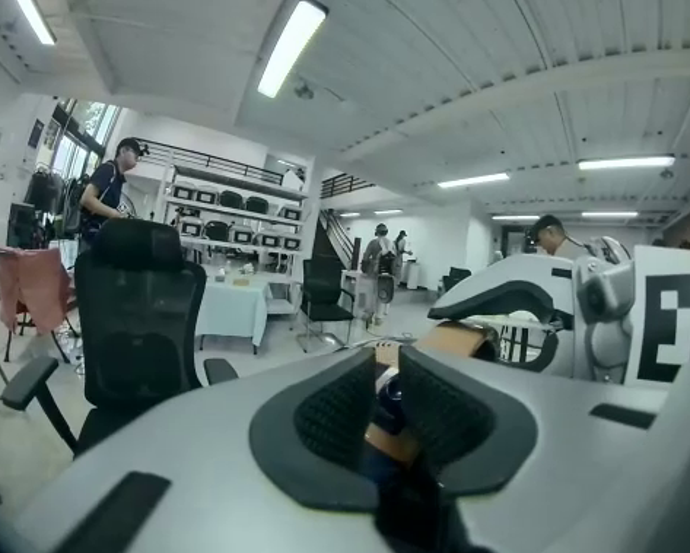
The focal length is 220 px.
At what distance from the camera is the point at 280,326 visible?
287.5 centimetres

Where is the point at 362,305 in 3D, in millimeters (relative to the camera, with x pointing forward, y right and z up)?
(3578, 274, -475)

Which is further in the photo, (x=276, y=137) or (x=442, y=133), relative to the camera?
(x=276, y=137)

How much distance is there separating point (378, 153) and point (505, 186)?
2572 millimetres

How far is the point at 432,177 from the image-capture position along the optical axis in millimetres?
3747

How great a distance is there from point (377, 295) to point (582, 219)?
4.989 meters

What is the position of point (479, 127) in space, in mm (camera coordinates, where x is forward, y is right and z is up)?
(1920, 1547, 1754)

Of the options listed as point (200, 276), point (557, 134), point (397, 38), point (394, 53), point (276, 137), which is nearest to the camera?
point (200, 276)

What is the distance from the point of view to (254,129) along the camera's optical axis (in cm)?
277.2

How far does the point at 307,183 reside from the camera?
3.335 meters

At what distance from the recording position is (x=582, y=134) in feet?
4.259

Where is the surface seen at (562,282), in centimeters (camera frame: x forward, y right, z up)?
(10.2, 13.9, -0.9)

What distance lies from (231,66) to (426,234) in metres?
4.722

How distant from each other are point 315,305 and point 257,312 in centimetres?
68.2

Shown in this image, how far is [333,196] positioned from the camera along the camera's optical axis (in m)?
5.788

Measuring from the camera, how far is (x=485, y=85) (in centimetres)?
129.0

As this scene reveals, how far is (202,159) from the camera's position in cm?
567.0

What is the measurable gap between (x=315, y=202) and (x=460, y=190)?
299.1 centimetres

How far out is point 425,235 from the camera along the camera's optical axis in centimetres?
492.0

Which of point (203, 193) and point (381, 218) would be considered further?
point (381, 218)

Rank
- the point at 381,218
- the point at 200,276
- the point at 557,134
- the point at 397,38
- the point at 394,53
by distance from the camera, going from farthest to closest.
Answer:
the point at 381,218
the point at 557,134
the point at 394,53
the point at 397,38
the point at 200,276

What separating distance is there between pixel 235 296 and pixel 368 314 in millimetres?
2075

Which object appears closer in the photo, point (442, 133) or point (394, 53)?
point (394, 53)
